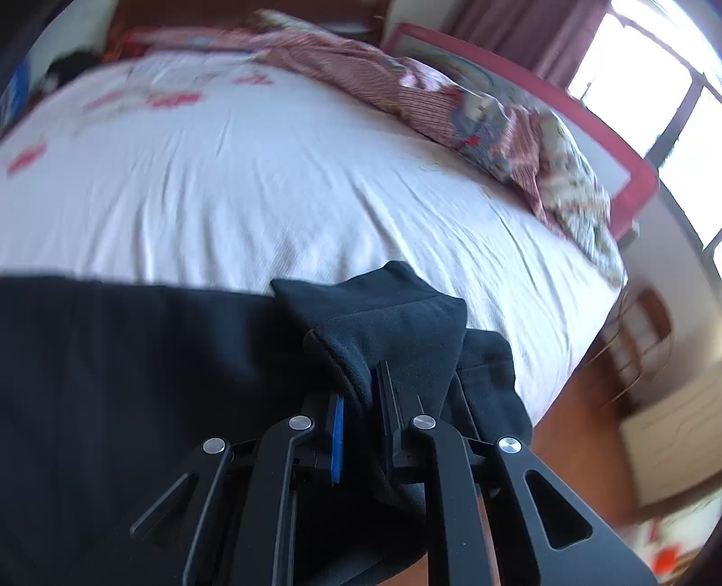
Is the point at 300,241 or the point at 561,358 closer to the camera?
the point at 300,241

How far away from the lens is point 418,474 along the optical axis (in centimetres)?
6.4

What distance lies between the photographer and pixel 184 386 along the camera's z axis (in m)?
0.116

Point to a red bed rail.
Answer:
(587, 131)

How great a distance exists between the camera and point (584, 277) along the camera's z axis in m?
0.397

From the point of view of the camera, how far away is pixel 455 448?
0.064m

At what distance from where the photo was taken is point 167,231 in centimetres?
16.5

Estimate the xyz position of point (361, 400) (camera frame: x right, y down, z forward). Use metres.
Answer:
(0.000, 0.036, 0.100)

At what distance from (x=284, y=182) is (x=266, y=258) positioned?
10.1 cm

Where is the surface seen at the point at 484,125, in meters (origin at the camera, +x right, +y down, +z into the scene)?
(0.222, -0.321, 0.394)

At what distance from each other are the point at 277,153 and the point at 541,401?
15.35 inches

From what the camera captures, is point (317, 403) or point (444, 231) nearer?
point (317, 403)

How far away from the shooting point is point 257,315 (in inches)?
5.98

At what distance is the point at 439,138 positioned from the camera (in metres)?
0.458

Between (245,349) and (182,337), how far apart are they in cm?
3.7

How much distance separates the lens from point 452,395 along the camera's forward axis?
0.158m

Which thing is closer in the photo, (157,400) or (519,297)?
(157,400)

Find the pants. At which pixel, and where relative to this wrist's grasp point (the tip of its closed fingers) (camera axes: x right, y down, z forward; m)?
[136, 361], offset (-0.122, -0.005, -0.018)

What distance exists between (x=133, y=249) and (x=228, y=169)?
0.413 ft
